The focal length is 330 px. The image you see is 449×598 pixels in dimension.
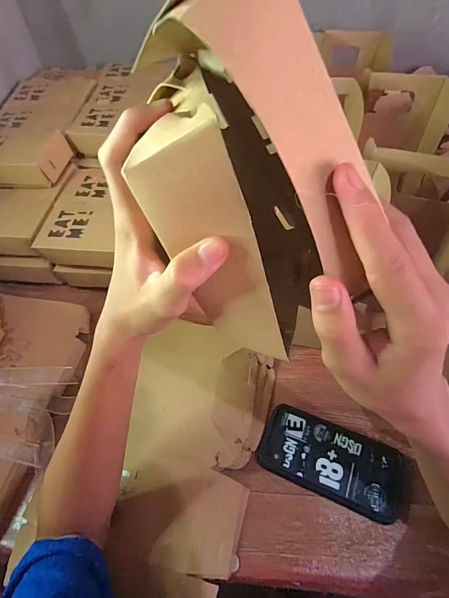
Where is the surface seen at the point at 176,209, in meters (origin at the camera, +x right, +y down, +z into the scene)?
(-0.023, -0.044, 0.162)

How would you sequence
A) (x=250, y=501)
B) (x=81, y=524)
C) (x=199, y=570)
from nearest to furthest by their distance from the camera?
(x=81, y=524) < (x=199, y=570) < (x=250, y=501)

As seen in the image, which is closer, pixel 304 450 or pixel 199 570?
pixel 199 570

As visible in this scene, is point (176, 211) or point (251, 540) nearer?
point (176, 211)

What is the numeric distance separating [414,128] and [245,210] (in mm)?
463

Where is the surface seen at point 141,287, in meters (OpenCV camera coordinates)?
(-0.050, -0.007, 0.201)

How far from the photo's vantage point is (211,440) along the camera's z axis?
371mm

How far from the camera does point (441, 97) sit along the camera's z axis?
44.1cm

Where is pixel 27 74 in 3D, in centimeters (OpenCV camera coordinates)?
(-40.3, -46.0, 68.0)

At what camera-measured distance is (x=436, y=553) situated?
1.071ft

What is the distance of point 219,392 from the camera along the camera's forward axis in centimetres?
38.9

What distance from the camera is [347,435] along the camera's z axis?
382 mm

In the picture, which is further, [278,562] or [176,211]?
[278,562]

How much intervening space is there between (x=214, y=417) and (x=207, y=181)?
11.71 inches

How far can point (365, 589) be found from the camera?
314mm

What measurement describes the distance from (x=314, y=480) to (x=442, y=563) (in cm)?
13.4

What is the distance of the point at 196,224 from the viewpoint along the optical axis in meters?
0.17

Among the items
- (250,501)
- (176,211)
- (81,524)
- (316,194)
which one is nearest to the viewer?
(316,194)

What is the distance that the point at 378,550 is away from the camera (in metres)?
0.32

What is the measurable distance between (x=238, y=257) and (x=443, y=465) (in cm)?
20.2

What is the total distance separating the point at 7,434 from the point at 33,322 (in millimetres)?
147

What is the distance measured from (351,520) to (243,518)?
10.9 centimetres

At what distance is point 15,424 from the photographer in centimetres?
38.1
